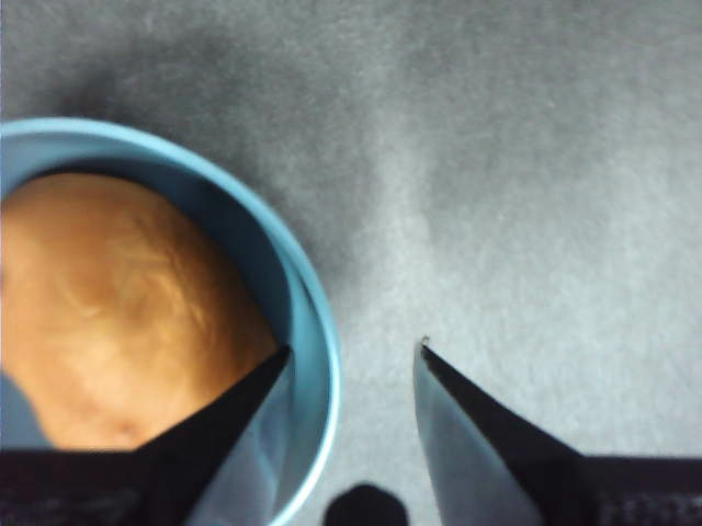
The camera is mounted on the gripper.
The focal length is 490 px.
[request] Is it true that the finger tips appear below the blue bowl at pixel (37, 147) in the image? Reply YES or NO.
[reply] YES.
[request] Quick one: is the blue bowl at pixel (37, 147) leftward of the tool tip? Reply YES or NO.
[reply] YES.
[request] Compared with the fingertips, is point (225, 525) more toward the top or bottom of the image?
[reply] Bottom.
